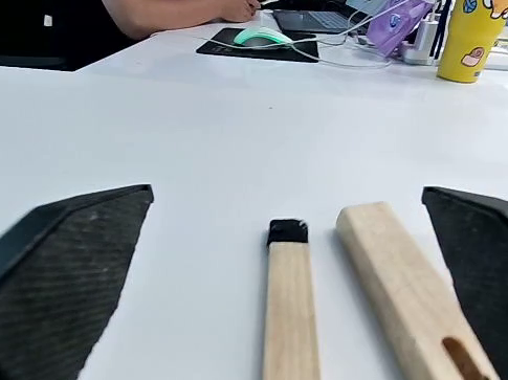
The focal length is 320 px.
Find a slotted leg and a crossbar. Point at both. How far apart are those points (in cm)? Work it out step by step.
Slotted leg: pixel (413, 297), depth ≈ 15.8 cm
Crossbar: pixel (291, 319), depth ≈ 15.0 cm
Gap across the image ≈ 6.1 cm
Depth gap = 15.8 - 15.0 = 0.8 cm
Straight-line distance = √(gap across the image² + depth gap²) = √(6.1² + 0.8²) = 6.2 cm
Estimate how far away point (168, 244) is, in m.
0.198
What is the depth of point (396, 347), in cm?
15.0
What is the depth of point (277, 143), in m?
0.317
